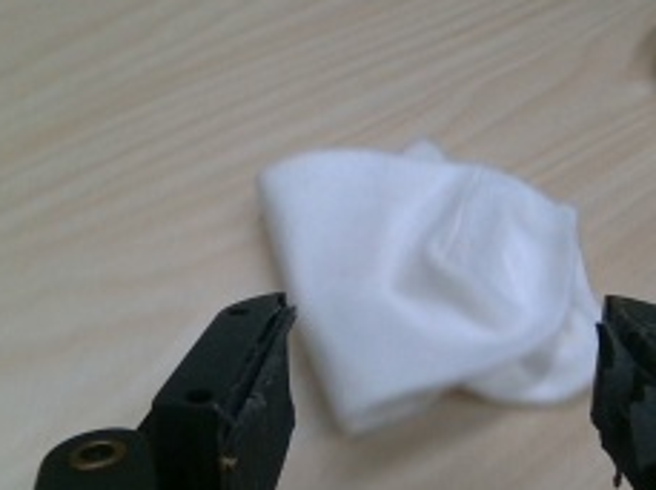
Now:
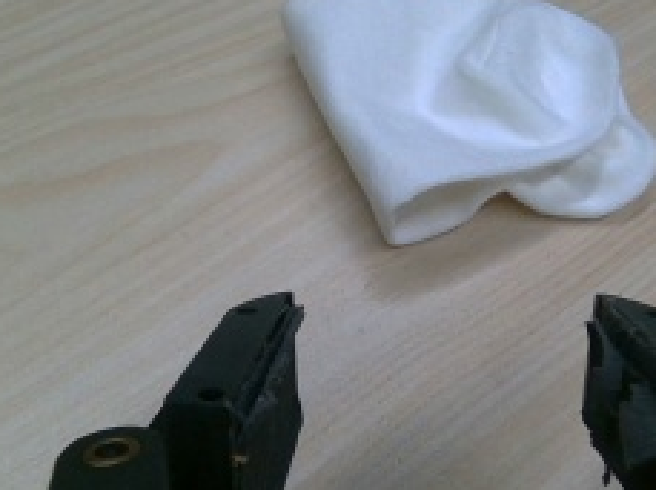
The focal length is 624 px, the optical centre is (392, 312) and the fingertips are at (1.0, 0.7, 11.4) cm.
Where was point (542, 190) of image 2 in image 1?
[496, 378]
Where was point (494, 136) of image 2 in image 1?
[453, 328]
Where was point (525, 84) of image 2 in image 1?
[486, 273]
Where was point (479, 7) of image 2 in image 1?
[448, 177]
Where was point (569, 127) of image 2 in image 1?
[526, 317]
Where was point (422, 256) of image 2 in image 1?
[376, 443]
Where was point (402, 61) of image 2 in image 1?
[368, 241]
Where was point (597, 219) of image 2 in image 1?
[547, 406]
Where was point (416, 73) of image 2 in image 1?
[382, 250]
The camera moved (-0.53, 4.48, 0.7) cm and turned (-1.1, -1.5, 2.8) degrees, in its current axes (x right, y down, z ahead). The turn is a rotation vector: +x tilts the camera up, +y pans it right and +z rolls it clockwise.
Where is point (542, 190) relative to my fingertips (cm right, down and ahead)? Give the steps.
Match in image 1: (496, 378)
Lens distortion: small
With the camera's turn undone = (496, 378) rotated by (1.1, 1.5, -2.8) degrees = (515, 361)
Disparity in y = 361 − 190 = 171 px
Pixels from centre = 361 − 312 = 49 px
Depth = (focal length × move down − pixels from centre × move ahead) ÷ disparity = (624 × 4.48 − 49 × 0.7) ÷ 171 = (2795.52 − 34.3) ÷ 171 = 2761.22 ÷ 171 = 16.1 cm
Right of the camera = (x − centre x) × depth ÷ focal length = (542 − 392) × 16.1 ÷ 624 = 3.9 cm
Down from the camera = (y − centre y) × depth ÷ focal length = (190 − 312) × 16.1 ÷ 624 = -3.1 cm
Offset = (right, down, depth) − fingertips = (3.9, -3.1, 16.1) − (1.0, 0.7, 11.4) = (2.9, -3.8, 4.7) cm
Between the fingers? no
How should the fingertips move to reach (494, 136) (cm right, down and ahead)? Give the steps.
Match in image 1: (453, 328)
Lens distortion: small
With the camera's turn undone = (453, 328) rotated by (1.1, 1.5, -2.8) degrees = (470, 313)
Disparity in y = 313 − 136 = 177 px
Pixels from centre = 313 − 312 = 1 px
Depth = (focal length × move down − pixels from centre × move ahead) ÷ disparity = (624 × 4.48 − 1 × 0.7) ÷ 177 = (2795.52 − 0.7) ÷ 177 = 2794.82 ÷ 177 = 15.8 cm
Right of the camera = (x − centre x) × depth ÷ focal length = (494 − 392) × 15.8 ÷ 624 = 2.6 cm
Down from the camera = (y − centre y) × depth ÷ focal length = (136 − 312) × 15.8 ÷ 624 = -4.5 cm
Offset = (right, down, depth) − fingertips = (2.6, -4.5, 15.8) − (1.0, 0.7, 11.4) = (1.6, -5.2, 4.4) cm
Between the fingers? no
